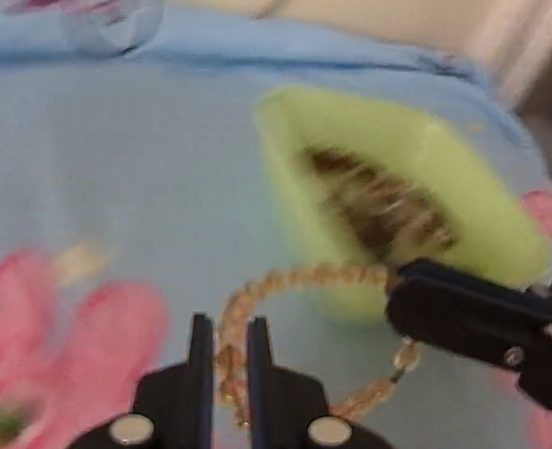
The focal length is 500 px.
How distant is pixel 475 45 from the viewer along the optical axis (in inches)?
26.48

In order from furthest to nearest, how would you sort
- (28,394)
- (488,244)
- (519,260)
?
(488,244)
(519,260)
(28,394)

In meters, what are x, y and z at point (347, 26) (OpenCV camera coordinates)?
(0.083, -0.220, 0.527)

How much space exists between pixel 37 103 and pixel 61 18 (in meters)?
0.077

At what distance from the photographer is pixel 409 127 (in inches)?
14.85

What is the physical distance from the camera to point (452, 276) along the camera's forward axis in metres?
0.139

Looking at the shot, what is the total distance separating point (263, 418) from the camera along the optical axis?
82 mm

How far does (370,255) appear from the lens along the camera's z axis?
292 mm

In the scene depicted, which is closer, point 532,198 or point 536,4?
point 532,198

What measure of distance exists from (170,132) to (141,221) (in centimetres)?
9.0

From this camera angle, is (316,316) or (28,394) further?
(316,316)

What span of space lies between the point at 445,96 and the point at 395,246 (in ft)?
1.064

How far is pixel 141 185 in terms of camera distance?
0.286 meters

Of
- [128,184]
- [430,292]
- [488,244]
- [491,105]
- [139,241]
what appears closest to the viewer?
[430,292]

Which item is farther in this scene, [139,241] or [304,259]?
[304,259]

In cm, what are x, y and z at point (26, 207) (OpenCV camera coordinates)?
(-13.2, -0.9, 24.3)

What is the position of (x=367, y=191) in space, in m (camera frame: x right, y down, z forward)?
(0.062, -0.022, 0.334)

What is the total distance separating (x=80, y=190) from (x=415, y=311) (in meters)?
0.201

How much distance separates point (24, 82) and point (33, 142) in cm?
6.8

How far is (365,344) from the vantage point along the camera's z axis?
266 millimetres

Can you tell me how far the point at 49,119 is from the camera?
0.971 ft

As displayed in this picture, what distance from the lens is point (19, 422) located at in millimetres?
168

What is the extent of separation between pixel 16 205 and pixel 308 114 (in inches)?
7.88
